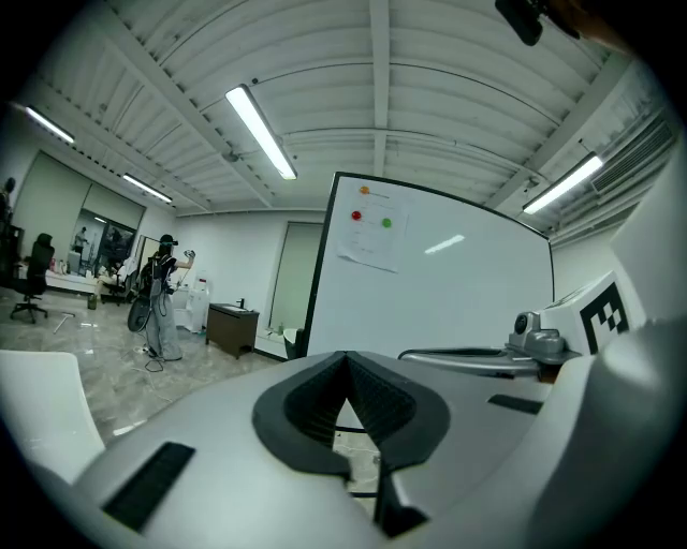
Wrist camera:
depth of the spot at pixel (421,237): 0.5 metres
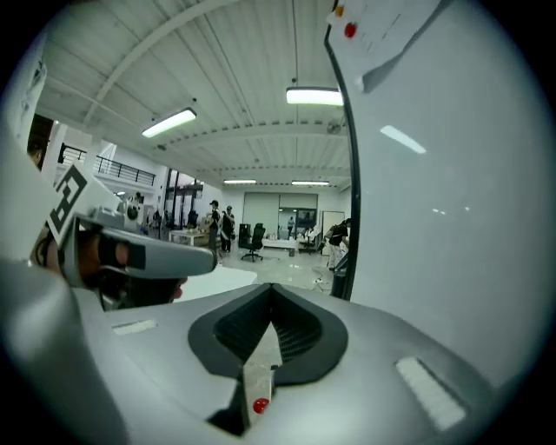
depth of the spot at pixel (236,158): 3.2 metres
